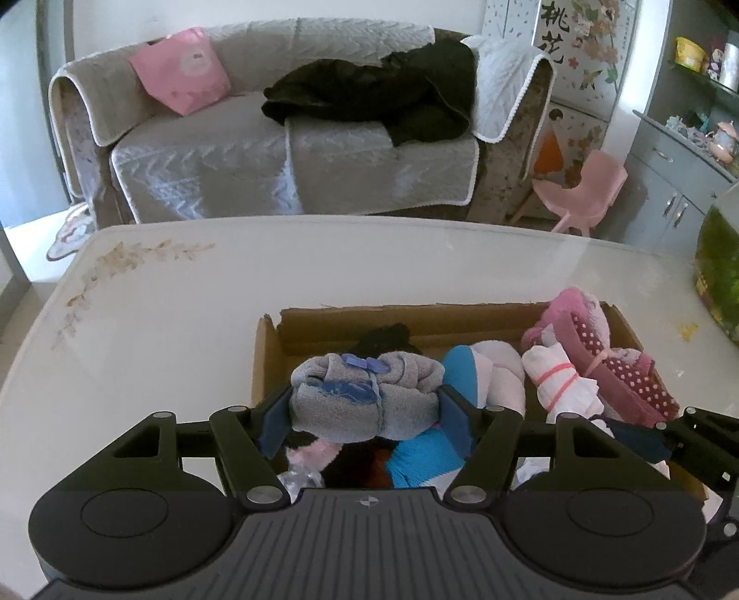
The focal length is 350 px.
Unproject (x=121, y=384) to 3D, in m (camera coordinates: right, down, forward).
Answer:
(-0.209, 0.058, 0.235)

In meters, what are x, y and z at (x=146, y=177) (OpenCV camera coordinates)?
(-0.687, -0.427, 0.850)

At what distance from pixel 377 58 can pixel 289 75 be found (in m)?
0.436

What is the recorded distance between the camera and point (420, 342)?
27.1 cm

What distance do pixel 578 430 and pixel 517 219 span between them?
60.37 inches

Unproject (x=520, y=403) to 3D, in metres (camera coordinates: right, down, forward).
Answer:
(0.094, 0.055, 0.196)

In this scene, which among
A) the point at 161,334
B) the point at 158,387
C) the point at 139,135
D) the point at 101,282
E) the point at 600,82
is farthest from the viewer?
the point at 600,82

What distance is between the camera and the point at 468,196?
1.061 m

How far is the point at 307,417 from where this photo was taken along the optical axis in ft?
0.408

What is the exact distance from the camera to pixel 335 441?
129 mm

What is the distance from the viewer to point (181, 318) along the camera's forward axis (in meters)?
0.290

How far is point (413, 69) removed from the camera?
2.927 ft

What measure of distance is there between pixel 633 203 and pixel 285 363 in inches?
56.86

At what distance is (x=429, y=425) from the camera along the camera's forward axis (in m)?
0.132

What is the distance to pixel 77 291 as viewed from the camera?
0.966 feet

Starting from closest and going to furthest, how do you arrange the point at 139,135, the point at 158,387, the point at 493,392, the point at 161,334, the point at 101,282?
the point at 493,392, the point at 158,387, the point at 161,334, the point at 101,282, the point at 139,135

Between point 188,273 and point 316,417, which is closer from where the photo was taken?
point 316,417

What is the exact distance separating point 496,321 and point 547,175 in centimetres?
133.1

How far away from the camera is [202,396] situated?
0.790 feet

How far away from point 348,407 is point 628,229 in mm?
1472

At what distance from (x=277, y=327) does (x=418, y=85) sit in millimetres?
978

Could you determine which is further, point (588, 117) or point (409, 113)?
point (588, 117)

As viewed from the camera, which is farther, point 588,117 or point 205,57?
point 588,117
